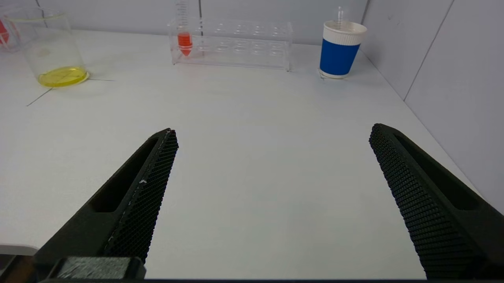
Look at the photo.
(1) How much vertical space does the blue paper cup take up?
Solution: 9.0 centimeters
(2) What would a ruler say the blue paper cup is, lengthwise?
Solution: 10.7 centimeters
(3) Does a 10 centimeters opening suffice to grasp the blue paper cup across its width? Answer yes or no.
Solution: yes
